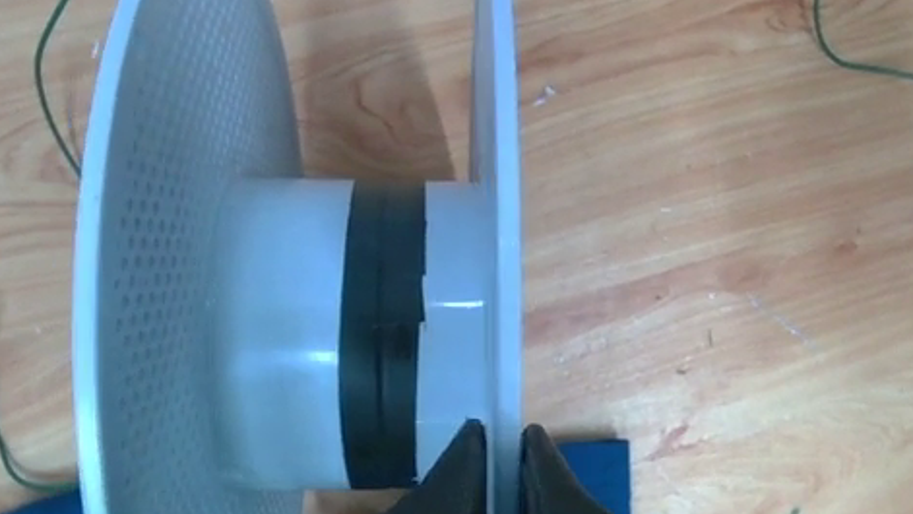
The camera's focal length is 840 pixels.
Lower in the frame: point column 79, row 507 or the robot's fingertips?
Point column 79, row 507.
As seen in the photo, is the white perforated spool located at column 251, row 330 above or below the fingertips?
Above.
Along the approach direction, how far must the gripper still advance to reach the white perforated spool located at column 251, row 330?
29 mm forward.
